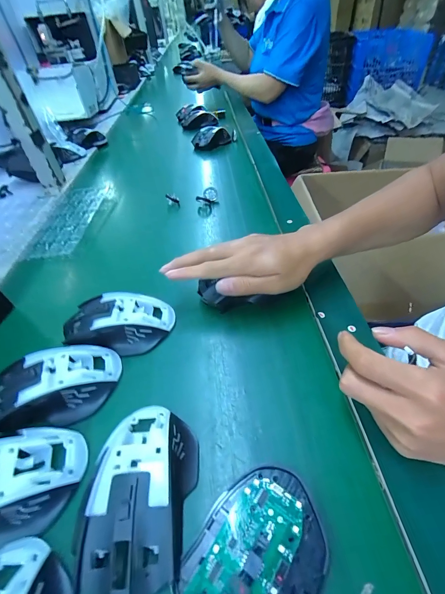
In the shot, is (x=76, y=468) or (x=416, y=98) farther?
(x=416, y=98)

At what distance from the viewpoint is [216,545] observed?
181 millimetres

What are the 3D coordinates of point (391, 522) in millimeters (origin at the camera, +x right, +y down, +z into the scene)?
(115, 154, 188)

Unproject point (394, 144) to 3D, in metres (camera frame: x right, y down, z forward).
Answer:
(1.030, -0.908, 1.643)

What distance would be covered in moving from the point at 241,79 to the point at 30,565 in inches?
48.59

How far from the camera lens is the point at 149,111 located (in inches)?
41.82

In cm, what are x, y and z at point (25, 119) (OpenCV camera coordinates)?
(-35.8, -32.2, 53.5)

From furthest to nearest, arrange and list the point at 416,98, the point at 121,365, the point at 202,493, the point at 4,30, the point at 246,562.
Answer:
the point at 416,98 > the point at 4,30 > the point at 121,365 > the point at 202,493 > the point at 246,562

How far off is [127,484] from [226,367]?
0.125m

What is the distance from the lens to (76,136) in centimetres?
78.5

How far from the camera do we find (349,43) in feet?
6.210

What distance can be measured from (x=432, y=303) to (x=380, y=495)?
469mm

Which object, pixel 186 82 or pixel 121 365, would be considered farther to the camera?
pixel 186 82

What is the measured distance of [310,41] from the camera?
843 mm

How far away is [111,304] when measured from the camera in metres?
0.314

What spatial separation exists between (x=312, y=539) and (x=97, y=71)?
4.555ft

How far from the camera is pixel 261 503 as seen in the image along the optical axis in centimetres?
19.4

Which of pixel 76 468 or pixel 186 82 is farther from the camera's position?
pixel 186 82

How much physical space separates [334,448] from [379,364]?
0.281ft

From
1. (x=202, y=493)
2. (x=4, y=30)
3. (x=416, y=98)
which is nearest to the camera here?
(x=202, y=493)

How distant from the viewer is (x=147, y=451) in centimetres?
20.5

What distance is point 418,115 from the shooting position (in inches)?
67.17

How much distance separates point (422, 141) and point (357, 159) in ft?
1.184
